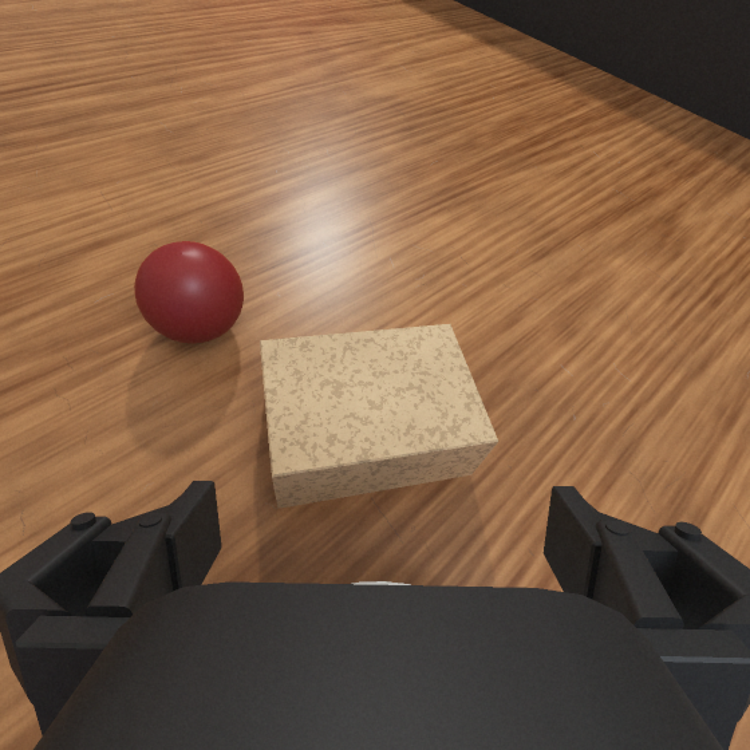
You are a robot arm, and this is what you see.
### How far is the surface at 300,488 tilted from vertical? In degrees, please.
0

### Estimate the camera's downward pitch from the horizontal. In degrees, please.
55

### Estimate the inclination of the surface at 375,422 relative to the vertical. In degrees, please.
90

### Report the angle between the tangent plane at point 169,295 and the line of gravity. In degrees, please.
42

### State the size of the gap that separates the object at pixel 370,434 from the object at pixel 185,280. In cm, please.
3.3

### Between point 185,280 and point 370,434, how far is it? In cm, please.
12.2

